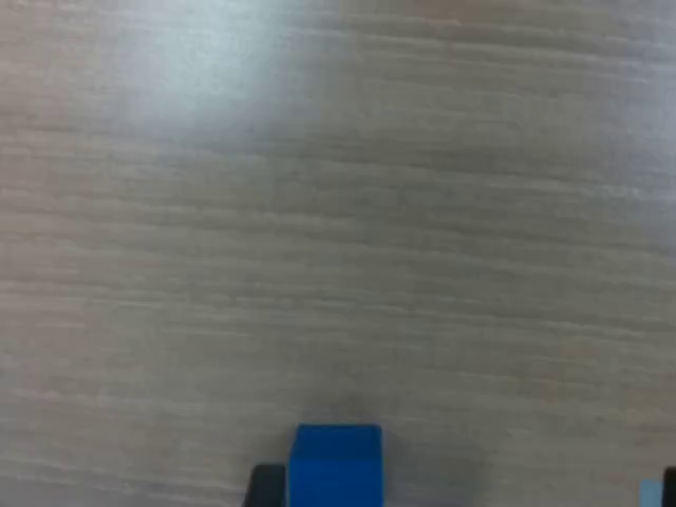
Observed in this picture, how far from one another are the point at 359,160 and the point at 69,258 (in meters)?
0.09

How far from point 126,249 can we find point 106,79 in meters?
0.05

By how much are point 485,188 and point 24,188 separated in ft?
0.45

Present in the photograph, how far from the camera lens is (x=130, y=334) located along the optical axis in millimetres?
197

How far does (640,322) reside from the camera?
0.19 metres

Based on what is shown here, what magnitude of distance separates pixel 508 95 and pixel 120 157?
115mm

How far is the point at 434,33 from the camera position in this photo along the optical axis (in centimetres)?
18.6

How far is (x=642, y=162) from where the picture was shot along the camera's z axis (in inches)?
7.40

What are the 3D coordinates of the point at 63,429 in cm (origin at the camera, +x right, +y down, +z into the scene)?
(-8.4, 5.4, 20.1)

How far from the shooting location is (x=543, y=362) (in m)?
0.20

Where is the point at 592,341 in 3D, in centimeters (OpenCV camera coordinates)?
(7.6, 2.6, 19.4)

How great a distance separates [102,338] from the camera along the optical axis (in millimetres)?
198

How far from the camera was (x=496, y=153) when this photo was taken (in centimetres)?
18.9

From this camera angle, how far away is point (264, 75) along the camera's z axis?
188mm

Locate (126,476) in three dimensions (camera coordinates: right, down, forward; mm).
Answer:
(-65, 69, 202)

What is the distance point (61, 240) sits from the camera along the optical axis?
0.20 meters

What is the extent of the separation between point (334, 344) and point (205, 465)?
5.5 cm
